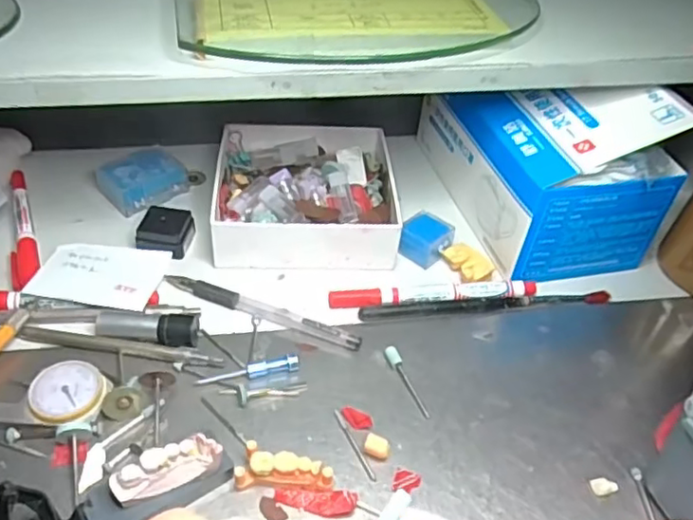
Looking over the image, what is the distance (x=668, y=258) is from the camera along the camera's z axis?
0.446 meters

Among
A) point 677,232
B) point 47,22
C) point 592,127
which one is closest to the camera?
point 47,22

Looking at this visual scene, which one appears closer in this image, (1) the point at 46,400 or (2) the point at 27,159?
(1) the point at 46,400

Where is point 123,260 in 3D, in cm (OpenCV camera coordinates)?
(-15.0, 0.0, 40.9)

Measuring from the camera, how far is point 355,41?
1.150 feet

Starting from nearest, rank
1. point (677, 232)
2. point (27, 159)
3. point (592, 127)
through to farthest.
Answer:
1. point (592, 127)
2. point (677, 232)
3. point (27, 159)

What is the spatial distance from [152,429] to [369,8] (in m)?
0.276

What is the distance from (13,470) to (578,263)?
1.187 ft

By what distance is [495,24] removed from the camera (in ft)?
1.233

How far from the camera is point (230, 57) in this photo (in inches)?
13.36

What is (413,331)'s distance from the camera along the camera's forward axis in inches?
15.05

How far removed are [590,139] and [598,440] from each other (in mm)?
178

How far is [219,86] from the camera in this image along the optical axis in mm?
342

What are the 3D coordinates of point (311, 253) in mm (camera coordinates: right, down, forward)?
(-24, -4, 415)

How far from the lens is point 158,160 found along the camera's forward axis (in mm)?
465

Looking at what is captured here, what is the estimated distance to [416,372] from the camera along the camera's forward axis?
0.362 m

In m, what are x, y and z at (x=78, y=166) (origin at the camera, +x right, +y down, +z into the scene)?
(-0.218, -0.076, 0.491)

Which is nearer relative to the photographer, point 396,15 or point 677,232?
point 396,15

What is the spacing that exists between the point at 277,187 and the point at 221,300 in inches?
3.72

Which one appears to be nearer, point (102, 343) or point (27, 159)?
point (102, 343)

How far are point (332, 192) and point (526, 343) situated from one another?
0.164 metres

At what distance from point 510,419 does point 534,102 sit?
0.213 m

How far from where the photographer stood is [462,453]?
1.069 feet
